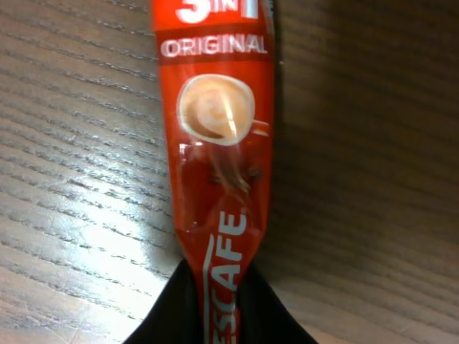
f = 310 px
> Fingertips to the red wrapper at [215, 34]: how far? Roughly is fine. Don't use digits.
Seventy millimetres
